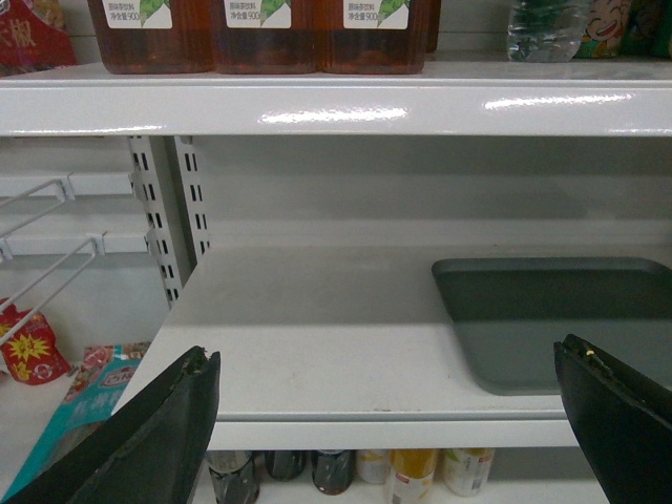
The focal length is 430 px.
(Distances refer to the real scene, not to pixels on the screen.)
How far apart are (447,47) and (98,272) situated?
622mm

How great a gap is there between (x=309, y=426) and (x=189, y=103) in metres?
0.29

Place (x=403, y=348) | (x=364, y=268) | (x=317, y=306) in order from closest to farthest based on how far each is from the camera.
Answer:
(x=403, y=348) < (x=317, y=306) < (x=364, y=268)

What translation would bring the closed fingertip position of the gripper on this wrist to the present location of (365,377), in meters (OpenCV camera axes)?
(0.013, 0.097, 0.337)

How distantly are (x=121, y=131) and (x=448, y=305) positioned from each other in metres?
0.42

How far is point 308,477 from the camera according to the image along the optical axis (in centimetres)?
64.1

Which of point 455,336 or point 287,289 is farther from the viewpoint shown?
point 287,289

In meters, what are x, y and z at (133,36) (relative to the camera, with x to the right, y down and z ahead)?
(-0.127, -0.136, 0.257)

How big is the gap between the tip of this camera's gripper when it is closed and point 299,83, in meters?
0.19

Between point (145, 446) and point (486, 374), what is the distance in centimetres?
41.4

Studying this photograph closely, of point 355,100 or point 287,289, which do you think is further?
point 287,289

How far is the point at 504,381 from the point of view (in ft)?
1.39

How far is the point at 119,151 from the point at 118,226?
11.8 centimetres

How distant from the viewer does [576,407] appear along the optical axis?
9.2 centimetres

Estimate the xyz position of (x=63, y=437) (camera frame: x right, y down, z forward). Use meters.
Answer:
(-0.398, 0.251, 0.602)

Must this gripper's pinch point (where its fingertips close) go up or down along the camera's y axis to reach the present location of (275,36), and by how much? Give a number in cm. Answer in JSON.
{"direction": "up", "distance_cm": 15.6}

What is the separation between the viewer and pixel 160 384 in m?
0.08

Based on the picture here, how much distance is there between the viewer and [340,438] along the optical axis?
0.40m

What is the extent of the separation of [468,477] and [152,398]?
24.31 inches

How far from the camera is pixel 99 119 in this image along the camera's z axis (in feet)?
0.79

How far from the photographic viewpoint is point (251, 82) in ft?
0.78

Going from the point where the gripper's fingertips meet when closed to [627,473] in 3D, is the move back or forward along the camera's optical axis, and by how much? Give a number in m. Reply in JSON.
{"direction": "back", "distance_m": 0.021}

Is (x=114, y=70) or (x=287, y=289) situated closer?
(x=114, y=70)

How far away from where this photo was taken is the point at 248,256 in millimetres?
657

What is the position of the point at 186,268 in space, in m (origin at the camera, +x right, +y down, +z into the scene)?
(-0.267, 0.012, 0.717)

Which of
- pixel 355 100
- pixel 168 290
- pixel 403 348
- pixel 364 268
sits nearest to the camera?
pixel 355 100

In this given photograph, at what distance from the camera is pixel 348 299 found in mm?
559
